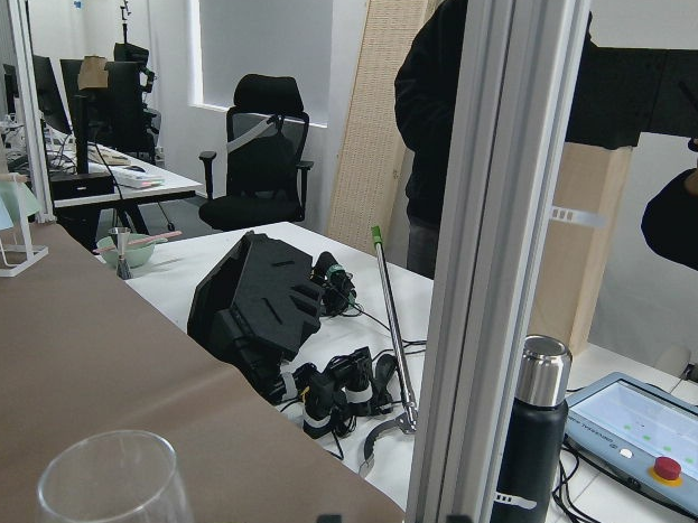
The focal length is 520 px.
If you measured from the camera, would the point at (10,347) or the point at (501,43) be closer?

the point at (501,43)

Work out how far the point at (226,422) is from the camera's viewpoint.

~596 mm

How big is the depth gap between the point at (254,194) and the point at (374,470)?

~2562 mm

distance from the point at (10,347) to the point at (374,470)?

~531 mm

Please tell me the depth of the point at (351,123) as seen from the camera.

~2765 mm

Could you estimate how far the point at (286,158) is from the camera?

~3197 mm

